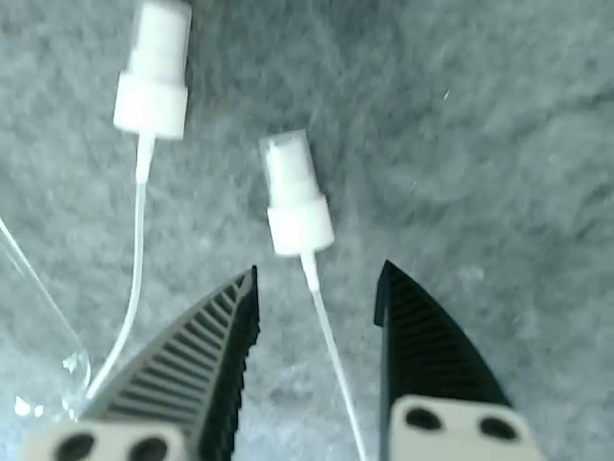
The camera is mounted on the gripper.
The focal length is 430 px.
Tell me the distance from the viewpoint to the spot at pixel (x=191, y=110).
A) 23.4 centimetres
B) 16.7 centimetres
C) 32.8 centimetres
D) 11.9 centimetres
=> B
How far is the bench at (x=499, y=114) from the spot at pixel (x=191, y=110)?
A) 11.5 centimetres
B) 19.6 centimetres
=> A
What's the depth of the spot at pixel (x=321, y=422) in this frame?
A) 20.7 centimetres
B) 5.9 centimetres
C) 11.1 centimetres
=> A
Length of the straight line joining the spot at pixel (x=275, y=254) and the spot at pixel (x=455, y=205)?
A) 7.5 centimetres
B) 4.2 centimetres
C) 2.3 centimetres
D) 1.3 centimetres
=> A
